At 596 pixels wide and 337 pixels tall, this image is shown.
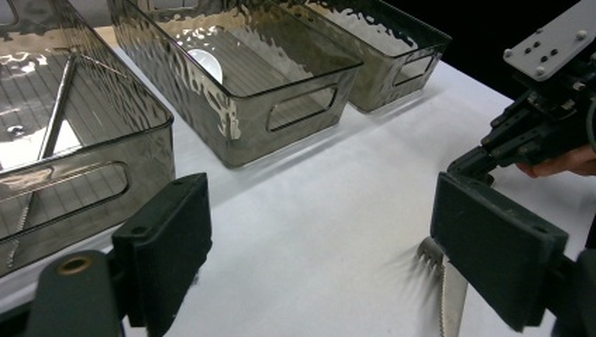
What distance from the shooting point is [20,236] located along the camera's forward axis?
0.540ft

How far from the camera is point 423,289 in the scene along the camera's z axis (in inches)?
8.98

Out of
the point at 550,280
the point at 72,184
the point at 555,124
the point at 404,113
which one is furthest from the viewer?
the point at 404,113

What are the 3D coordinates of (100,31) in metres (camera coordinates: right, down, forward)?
(-0.250, -0.174, 0.382)

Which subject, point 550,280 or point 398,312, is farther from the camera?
point 398,312

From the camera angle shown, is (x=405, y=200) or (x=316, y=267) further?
(x=405, y=200)

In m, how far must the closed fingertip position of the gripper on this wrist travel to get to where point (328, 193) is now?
0.163

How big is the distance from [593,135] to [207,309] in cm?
31.2

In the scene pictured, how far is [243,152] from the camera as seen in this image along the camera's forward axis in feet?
0.856

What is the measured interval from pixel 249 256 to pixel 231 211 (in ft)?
0.134

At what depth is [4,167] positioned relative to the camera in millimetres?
224

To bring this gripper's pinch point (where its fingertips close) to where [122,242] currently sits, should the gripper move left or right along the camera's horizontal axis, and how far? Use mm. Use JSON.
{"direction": "left", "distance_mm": 46}

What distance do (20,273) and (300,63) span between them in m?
0.312

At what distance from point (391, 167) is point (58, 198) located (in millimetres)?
287

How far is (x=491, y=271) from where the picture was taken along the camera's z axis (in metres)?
0.074

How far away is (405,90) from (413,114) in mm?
35

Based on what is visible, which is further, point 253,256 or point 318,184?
point 318,184

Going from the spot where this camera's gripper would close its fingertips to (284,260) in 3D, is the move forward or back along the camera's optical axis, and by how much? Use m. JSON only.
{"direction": "forward", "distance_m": 0.108}

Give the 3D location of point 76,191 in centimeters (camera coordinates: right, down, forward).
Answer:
(-16.2, 1.7, 22.2)

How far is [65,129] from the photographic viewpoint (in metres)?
0.260

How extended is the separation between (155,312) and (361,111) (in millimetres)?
345

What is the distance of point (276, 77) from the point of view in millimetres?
387

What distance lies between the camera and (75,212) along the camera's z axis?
0.588ft

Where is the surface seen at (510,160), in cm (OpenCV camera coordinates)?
(19.9, -0.8, 28.2)

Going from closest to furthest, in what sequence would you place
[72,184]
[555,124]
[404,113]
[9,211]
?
[9,211] → [72,184] → [555,124] → [404,113]

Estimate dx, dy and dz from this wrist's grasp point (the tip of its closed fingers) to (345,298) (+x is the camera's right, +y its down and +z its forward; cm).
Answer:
(2.3, 8.2, 9.8)

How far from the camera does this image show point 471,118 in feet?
1.394
